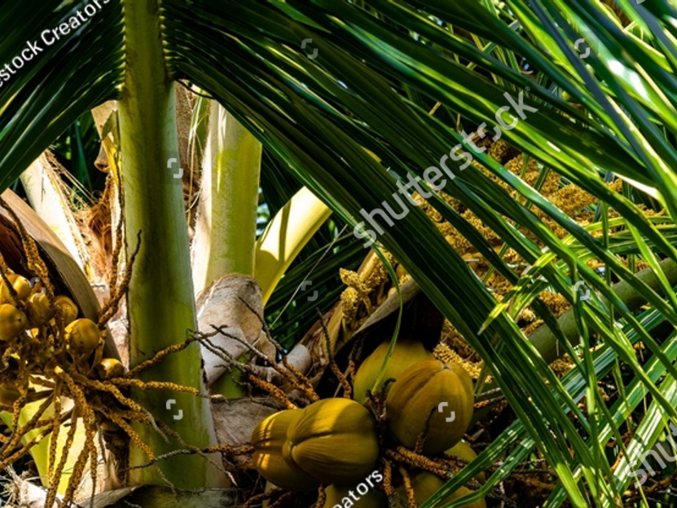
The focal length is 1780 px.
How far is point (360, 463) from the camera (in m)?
3.05
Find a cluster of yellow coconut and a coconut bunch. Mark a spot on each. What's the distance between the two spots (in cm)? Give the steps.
Cluster of yellow coconut: at (359, 437), depth ≈ 305.1 cm
Coconut bunch: at (32, 364), depth ≈ 312.1 cm
Gap across the image ≈ 58.0 cm
Depth gap = 312.1 - 305.1 = 7.0 cm
Distance = sqrt(gap across the image^2 + depth gap^2) = sqrt(58.0^2 + 7.0^2) = 58.4 cm
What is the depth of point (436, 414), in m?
3.02
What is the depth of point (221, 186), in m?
3.60
